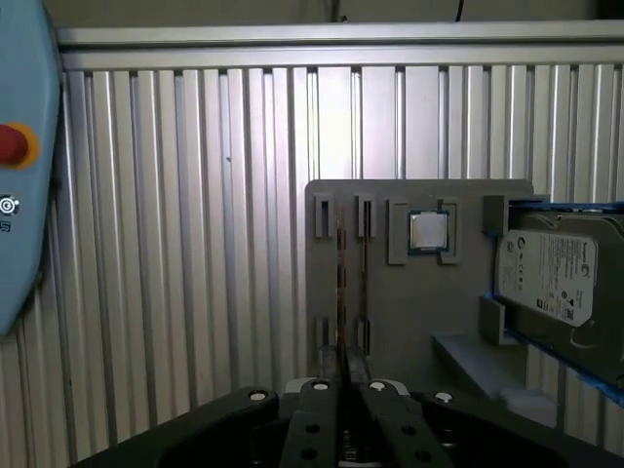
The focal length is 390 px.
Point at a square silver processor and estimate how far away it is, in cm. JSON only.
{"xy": [427, 224], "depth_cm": 33.4}
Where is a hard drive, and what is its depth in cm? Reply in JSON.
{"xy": [560, 253], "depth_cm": 26.0}
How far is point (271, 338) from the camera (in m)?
0.36
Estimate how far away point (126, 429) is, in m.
0.36
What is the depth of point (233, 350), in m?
0.36
